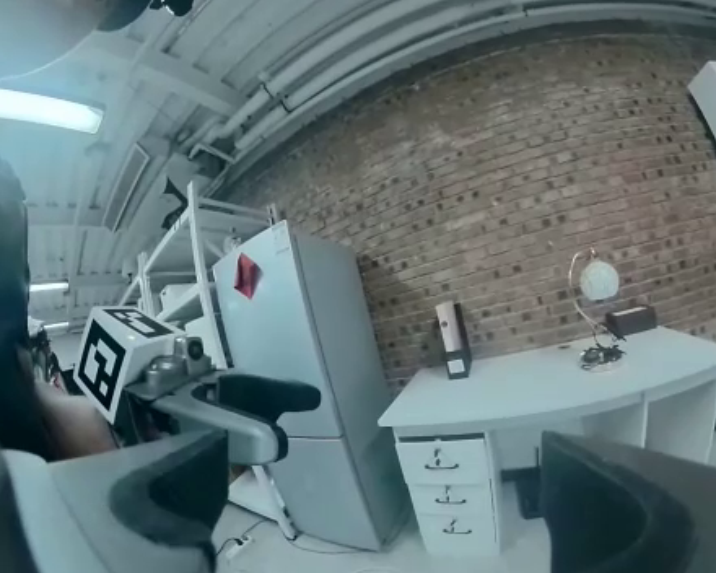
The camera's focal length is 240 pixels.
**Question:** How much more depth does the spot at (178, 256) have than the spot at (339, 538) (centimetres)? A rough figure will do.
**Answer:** 73 cm

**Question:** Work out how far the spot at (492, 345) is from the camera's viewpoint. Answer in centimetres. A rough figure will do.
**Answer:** 110 cm

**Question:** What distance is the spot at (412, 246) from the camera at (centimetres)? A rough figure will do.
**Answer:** 130 cm

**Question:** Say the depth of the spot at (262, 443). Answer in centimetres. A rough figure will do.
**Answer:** 12 cm

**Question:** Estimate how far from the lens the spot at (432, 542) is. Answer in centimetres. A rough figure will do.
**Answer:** 67 cm

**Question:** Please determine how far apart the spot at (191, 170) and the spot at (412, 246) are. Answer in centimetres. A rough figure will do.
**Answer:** 180 cm

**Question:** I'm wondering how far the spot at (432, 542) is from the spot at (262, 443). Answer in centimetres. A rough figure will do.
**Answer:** 118 cm

